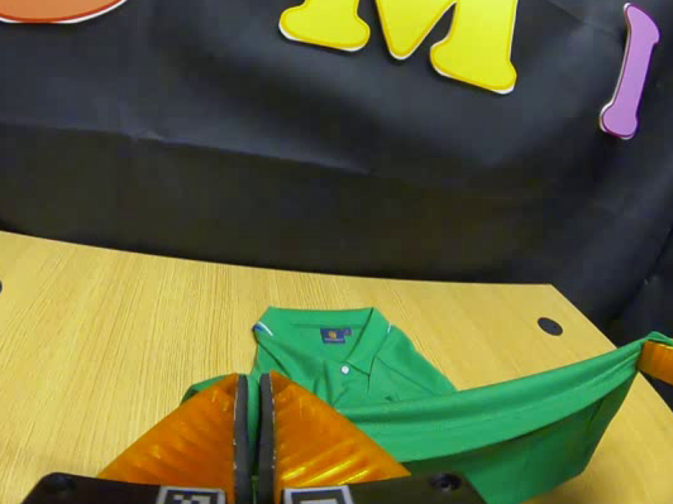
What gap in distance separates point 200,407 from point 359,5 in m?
0.487

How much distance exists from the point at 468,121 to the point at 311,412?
493 mm

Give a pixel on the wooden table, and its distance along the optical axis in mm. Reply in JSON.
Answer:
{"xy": [19, 385], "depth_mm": 246}

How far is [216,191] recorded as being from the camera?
47.5cm

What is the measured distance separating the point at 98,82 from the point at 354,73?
1.000 ft

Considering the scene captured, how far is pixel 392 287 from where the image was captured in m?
0.583

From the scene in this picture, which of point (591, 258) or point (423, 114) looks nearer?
point (423, 114)

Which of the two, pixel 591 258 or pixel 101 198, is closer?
pixel 101 198

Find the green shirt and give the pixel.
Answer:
(481, 430)

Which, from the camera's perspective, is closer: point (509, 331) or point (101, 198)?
point (101, 198)

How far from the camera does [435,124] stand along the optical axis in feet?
1.621

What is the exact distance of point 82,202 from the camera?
1.432ft

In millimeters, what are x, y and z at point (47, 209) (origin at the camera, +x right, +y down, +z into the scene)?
(-372, -57, 425)

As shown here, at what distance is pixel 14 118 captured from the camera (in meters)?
0.344

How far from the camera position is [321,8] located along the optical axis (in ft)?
1.284

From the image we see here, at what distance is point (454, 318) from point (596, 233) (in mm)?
357

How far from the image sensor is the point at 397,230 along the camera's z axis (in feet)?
1.861

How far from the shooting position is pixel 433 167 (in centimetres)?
52.1

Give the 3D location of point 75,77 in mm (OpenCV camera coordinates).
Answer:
(-291, -225, 350)
